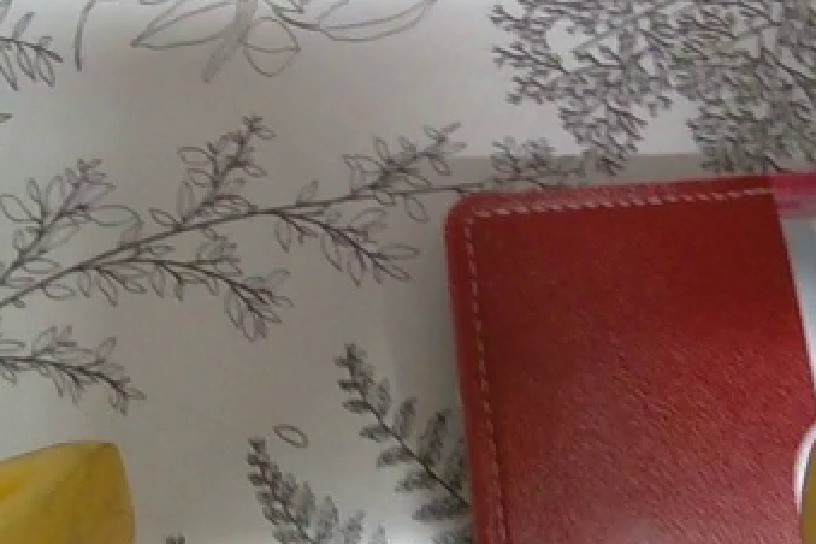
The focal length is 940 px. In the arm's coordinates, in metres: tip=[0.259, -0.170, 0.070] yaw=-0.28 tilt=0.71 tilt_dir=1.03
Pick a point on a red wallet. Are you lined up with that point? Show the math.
Red wallet: pixel (629, 333)
Spot straight below the gripper: (391, 433)
Gap right in the image ≈ 0.036 m
Gap up in the image ≈ 0.015 m
Image right, in the arm's axes = (cos(yaw), sin(yaw)) = (cos(-0.28), sin(-0.28)) = (0.961, -0.276)
Image up, in the arm's axes = (-sin(yaw), cos(yaw)) = (0.276, 0.961)
Move = gap right × image right + gap up × image up = 0.036 × (0.961, -0.276) + 0.015 × (0.276, 0.961) = (0.039, 0.004) m
Goal = tip + move = (0.259, -0.170) + (0.039, 0.004) = (0.298, -0.166) m
Distance to move = √(0.039² + 0.004²) = 0.039 m
Lined up (within 0.02 m)? 0.039 ≥ 0.02, so no
